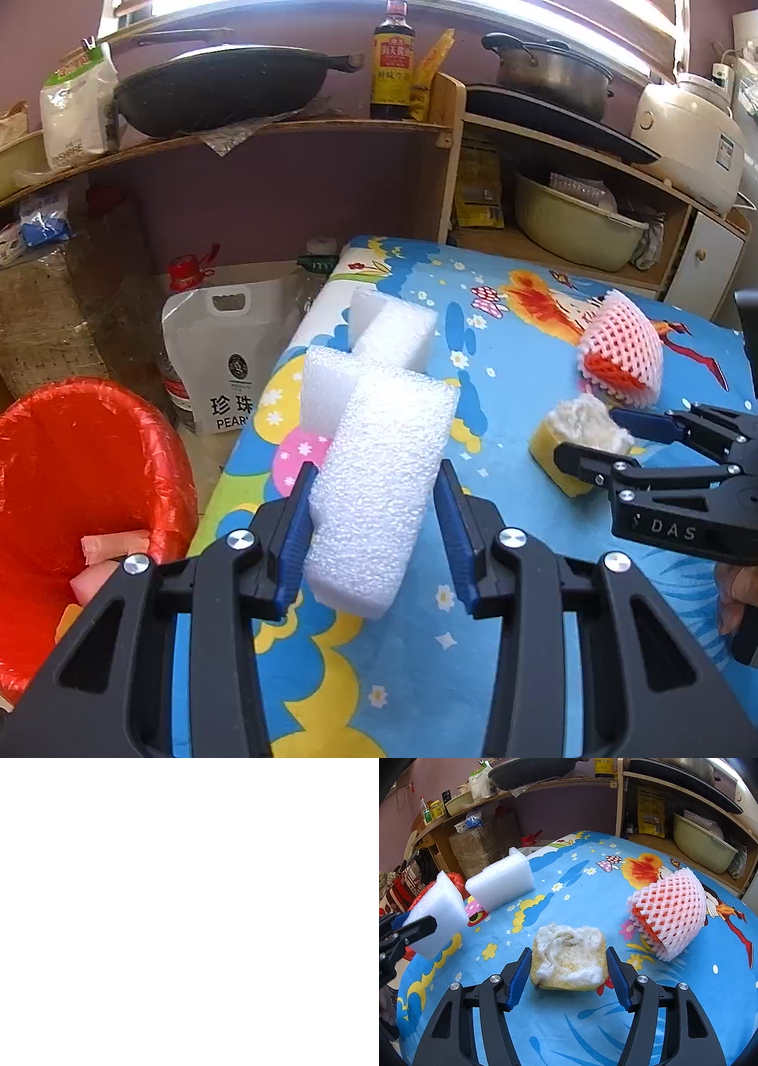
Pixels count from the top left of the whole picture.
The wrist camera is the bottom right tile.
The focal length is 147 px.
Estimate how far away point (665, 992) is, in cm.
6.4
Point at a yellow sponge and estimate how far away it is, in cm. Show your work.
Location: (568, 961)
Opposite edges: (532, 956), (606, 959)
Size in the image = sqrt((606 - 532)^2 + (959 - 956)^2) = 74 px
Actual size: about 6.0 cm
Distance = focal length * actual size / size in the image = 147 * 6.0 / 74 = 11.9 cm
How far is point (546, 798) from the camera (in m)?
0.563
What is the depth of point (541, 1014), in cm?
10.6
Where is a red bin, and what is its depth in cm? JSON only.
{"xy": [454, 879], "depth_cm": 28.6}
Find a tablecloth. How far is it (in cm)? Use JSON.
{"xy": [616, 1030], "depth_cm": 9.1}
